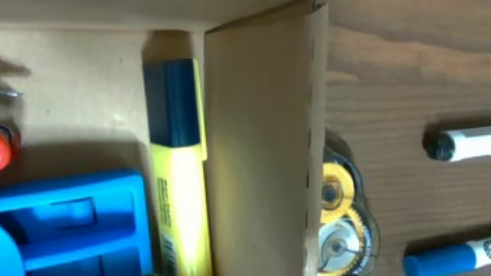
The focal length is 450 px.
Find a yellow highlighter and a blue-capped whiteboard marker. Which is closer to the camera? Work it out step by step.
Yellow highlighter: at (174, 91), depth ≈ 17.1 cm
Blue-capped whiteboard marker: at (458, 258), depth ≈ 24.6 cm
Comparison: 17.1 < 24.6
Answer: yellow highlighter
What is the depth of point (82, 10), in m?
0.133
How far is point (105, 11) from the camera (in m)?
0.137
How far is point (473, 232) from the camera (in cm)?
26.4
